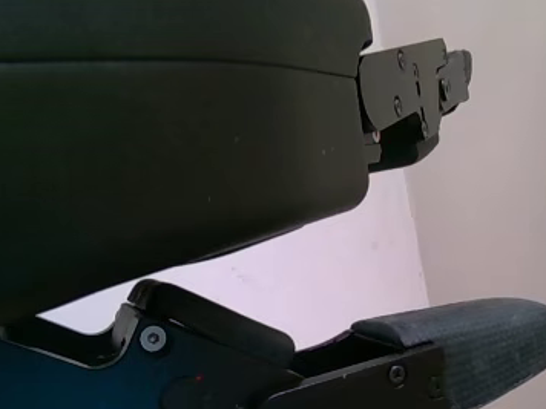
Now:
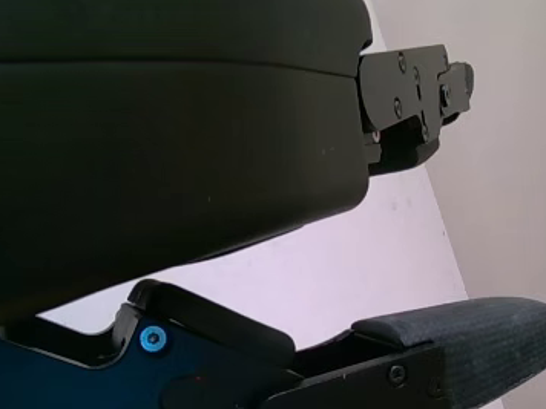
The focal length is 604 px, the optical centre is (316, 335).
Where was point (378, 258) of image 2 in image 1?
[352, 292]
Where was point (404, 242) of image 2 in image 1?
[380, 277]
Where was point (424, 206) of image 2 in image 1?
[405, 241]
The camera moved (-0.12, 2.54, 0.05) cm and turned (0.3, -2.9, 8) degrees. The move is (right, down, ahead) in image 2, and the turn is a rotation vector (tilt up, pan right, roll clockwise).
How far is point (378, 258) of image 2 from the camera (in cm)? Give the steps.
Same point in image 1: (352, 292)
Lens distortion: small
Corrected for the turn = (352, 292) rotated by (-0.3, 2.9, -8) degrees = (377, 288)
Disparity in y = 288 − 258 = 30 px
Pixels from centre = 288 − 335 = -47 px
Depth = (focal length × move down − pixels from centre × move ahead) / disparity = (604 × 2.54 − (-47) × 0.05) / 30 = (1534.16 − (-2.35)) / 30 = 1536.51 / 30 = 51.2 cm
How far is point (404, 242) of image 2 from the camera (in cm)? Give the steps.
Same point in image 1: (380, 277)
Lens distortion: small
Corrected for the turn = (380, 277) rotated by (-0.3, 2.9, -8) degrees = (402, 269)
Disparity in y = 269 − 242 = 27 px
Pixels from centre = 269 − 335 = -66 px
Depth = (focal length × move down − pixels from centre × move ahead) / disparity = (604 × 2.54 − (-66) × 0.05) / 27 = (1534.16 − (-3.3)) / 27 = 1537.46 / 27 = 56.9 cm
